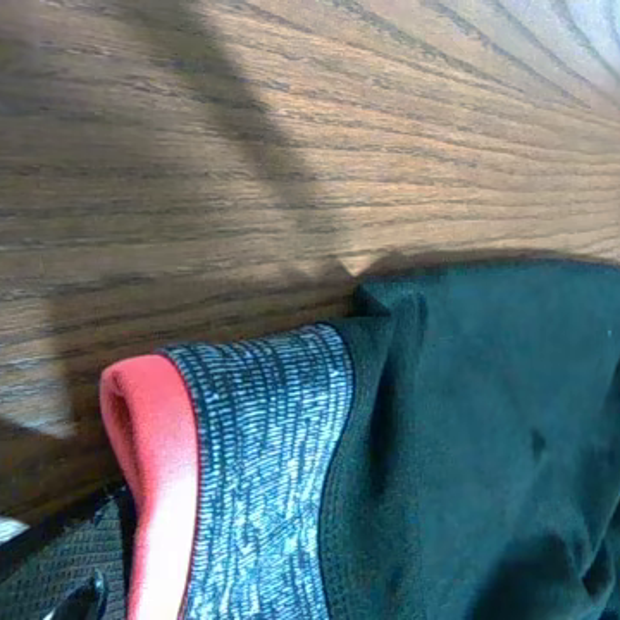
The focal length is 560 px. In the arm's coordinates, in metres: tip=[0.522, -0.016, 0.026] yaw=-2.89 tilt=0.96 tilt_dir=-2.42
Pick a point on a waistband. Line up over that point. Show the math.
Waistband: pixel (257, 465)
Going straight down, the gripper lands at: (302, 485)
Offset right in the picture ≈ -0.011 m
Offset up in the picture ≈ 0.007 m
Picture right, in the arm's axes = (cos(yaw), sin(yaw)) = (cos(-2.89), sin(-2.89)) = (-0.969, -0.249)
Picture up, in the arm's axes = (-sin(yaw), cos(yaw)) = (0.249, -0.969)
Move = offset right × picture right + offset up × picture up = -0.011 × (-0.969, -0.249) + 0.007 × (0.249, -0.969) = (0.012, -0.004) m
Target = tip + move = (0.522, -0.016) + (0.012, -0.004) = (0.534, -0.020) m
Distance to move = √(0.012² + (-0.004)²) = 0.013 m
Lined up before moving (within 0.02 m)? 0.013 < 0.02, so yes
